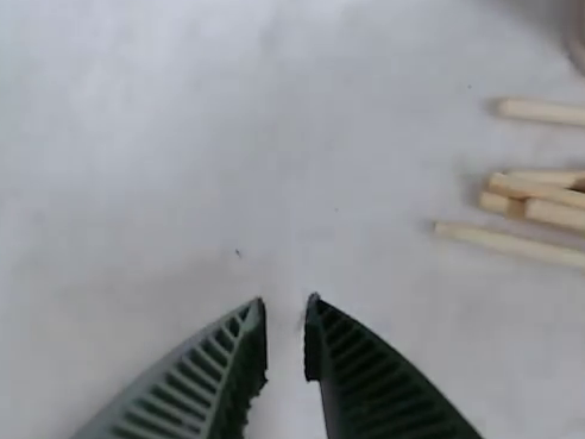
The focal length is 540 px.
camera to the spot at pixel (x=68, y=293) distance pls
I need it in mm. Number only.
147

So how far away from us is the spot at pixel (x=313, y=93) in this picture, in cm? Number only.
15.7

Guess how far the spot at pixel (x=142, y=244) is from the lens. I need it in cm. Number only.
14.9

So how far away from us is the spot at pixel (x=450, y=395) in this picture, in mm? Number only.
136

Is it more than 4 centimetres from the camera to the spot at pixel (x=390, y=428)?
Yes

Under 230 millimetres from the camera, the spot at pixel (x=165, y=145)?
Yes

